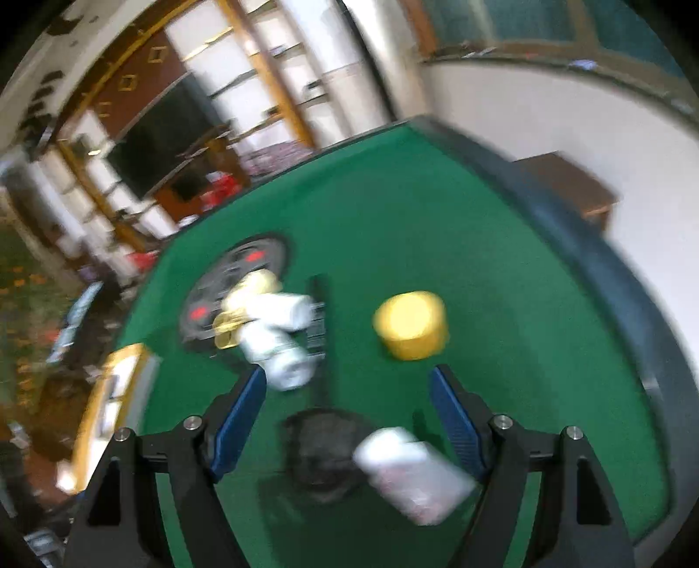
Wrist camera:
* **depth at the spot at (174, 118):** 1498 mm
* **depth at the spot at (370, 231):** 326 mm
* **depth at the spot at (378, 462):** 129 mm
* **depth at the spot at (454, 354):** 186 mm
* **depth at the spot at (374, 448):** 136 mm
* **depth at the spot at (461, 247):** 250 mm
